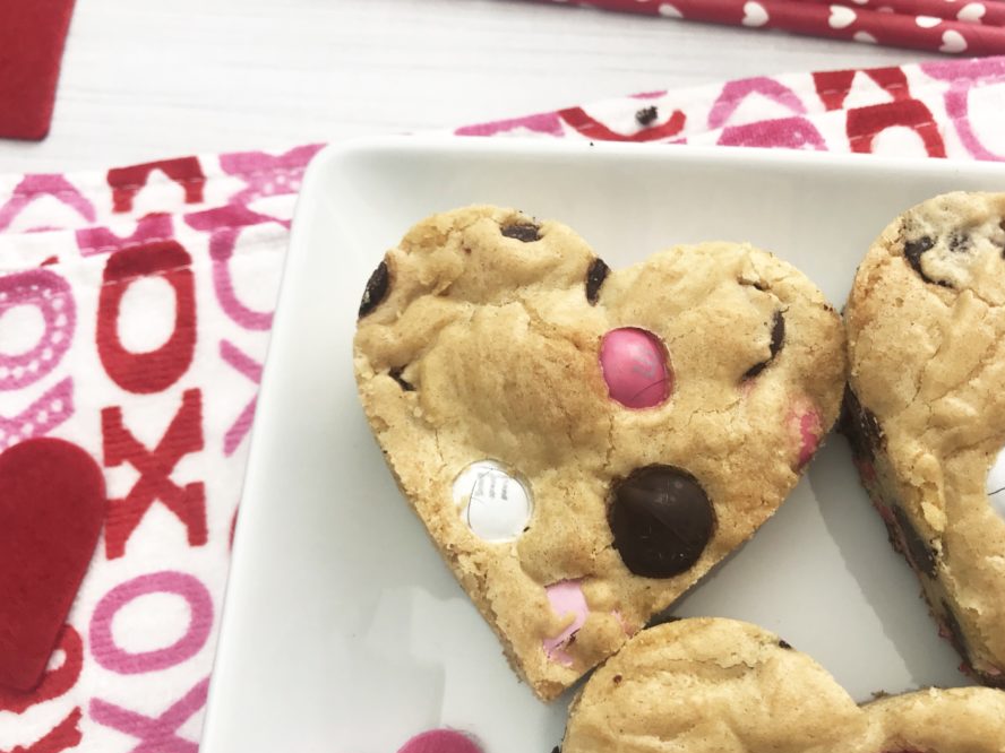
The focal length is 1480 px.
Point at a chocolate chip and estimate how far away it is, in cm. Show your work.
Position in the image: (660, 520)
Edge pixels: (654, 465), (667, 577)
Apparent span = sqrt((667 - 654)^2 + (577 - 465)^2) = 113 px
Real span ≈ 1.6 cm
Depth = focal length * real span / apparent span = 1480 * 1.6 / 113 = 21.0 cm
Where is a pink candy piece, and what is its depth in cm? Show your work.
Position in the image: (564, 608)
Edge pixels: (559, 663), (570, 580)
Apparent span = sqrt((570 - 559)^2 + (663 - 580)^2) = 84 px
Real span ≈ 1.2 cm
Depth = focal length * real span / apparent span = 1480 * 1.2 / 84 = 21.1 cm
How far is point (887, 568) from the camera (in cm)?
23.4
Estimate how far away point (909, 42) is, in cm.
27.1
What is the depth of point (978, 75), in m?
0.26
